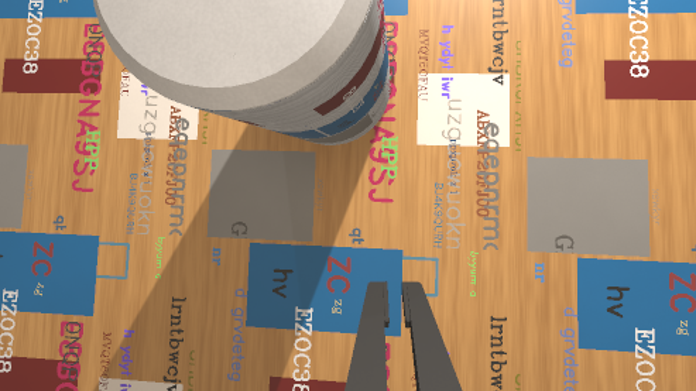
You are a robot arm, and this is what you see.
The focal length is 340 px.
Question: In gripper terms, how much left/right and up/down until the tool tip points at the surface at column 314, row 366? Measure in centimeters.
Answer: Left by 4.1 centimetres / down by 7.5 centimetres.

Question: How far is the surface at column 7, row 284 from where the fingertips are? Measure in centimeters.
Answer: 23.5 centimetres.

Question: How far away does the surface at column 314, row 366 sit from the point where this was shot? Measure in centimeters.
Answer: 18.4 centimetres.

